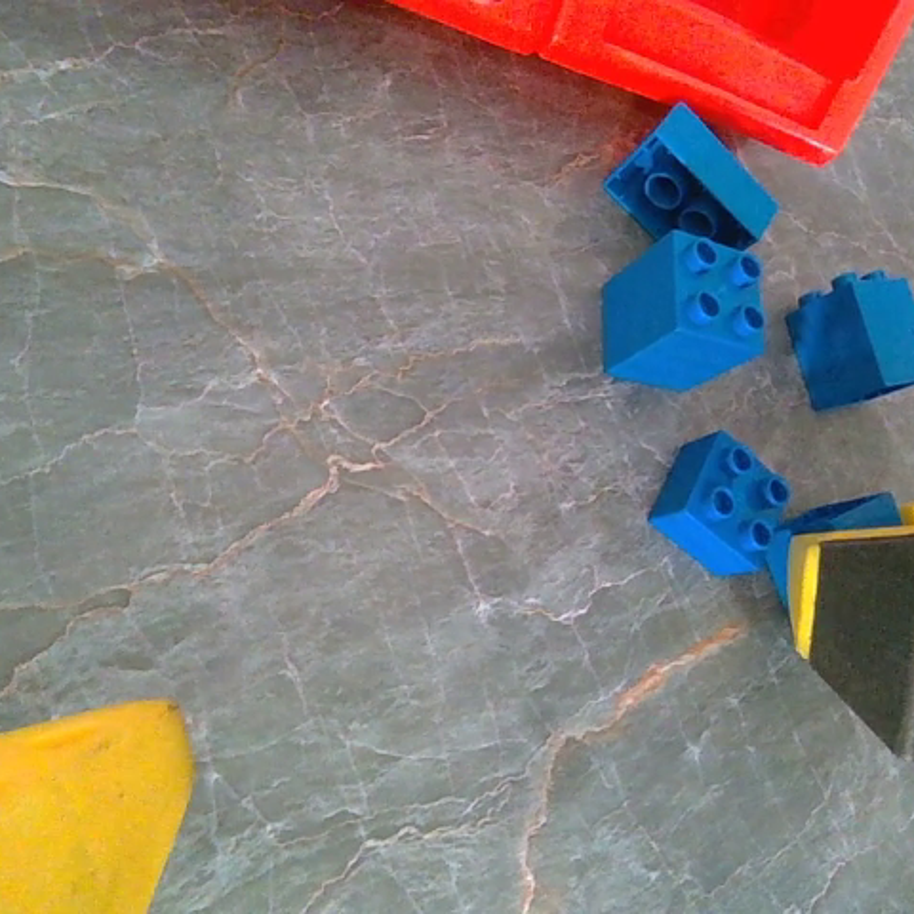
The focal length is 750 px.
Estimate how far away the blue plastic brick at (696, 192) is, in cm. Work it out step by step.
Actual size ≈ 3.5 cm
Edges: (653, 236), (733, 156)
Size in the image = √((733 - 653)² + (236 - 156)²) = 113 px
Depth = focal length · actual size / size in the image = 750 · 3.5 / 113 = 23.2 cm
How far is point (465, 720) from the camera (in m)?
0.191
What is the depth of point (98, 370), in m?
0.170
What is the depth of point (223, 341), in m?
0.184
